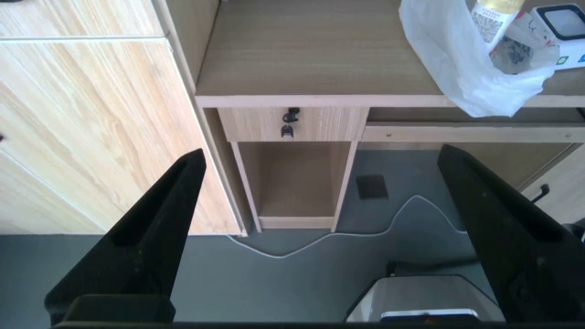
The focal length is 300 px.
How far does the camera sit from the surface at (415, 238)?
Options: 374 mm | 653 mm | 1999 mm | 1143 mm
1143 mm
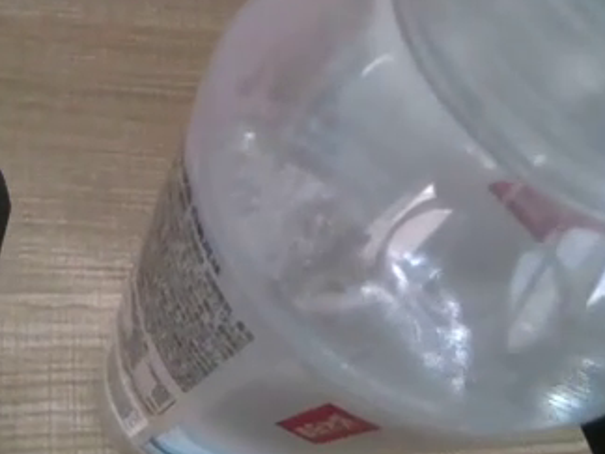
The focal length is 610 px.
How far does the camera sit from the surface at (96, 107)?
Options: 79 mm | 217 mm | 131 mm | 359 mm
217 mm
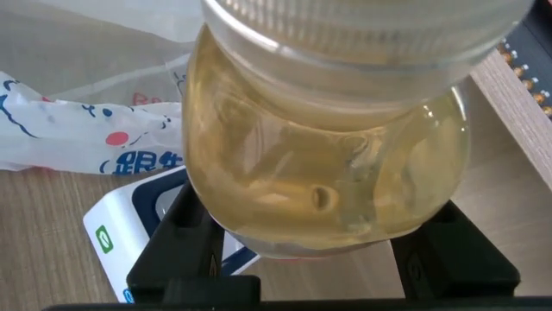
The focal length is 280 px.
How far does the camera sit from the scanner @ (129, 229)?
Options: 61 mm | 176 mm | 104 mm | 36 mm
176 mm
